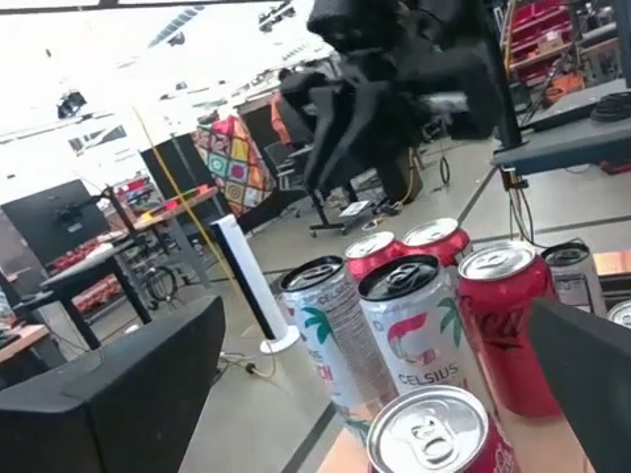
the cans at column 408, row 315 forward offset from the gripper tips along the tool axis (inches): 4.5
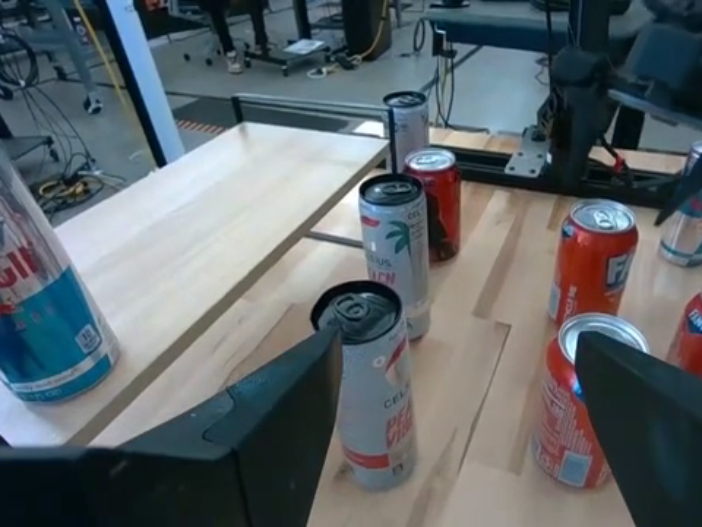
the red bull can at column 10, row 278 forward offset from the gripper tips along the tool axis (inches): 3.7
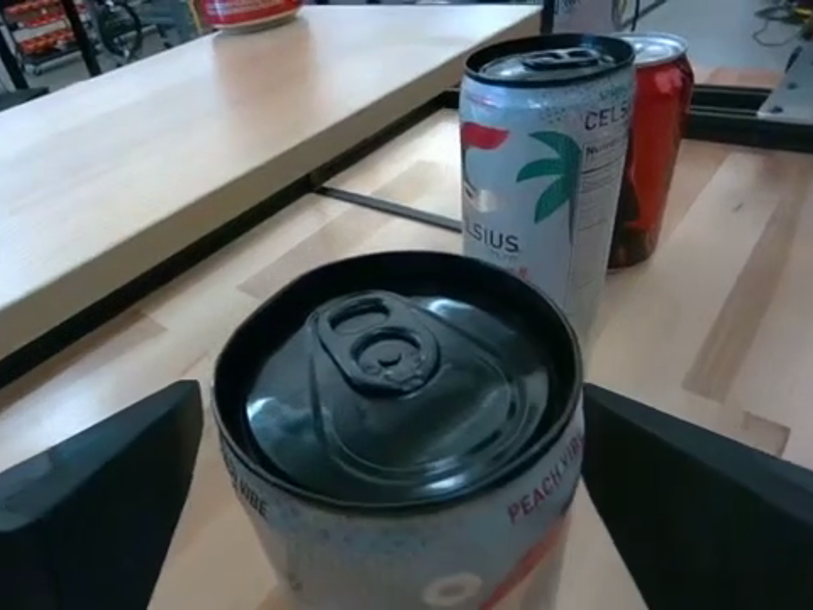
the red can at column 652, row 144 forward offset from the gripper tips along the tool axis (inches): 7.5
